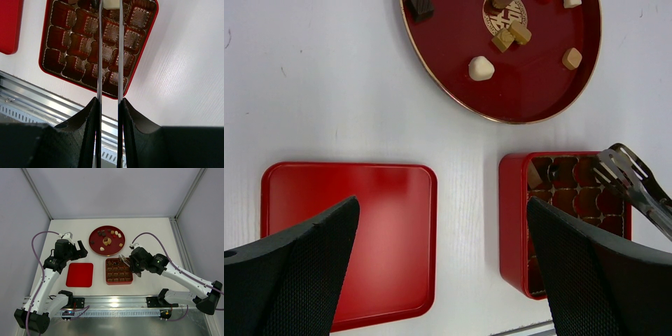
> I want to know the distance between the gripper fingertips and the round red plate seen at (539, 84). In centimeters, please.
30.9 cm
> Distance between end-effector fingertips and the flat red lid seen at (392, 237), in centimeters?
19.8 cm
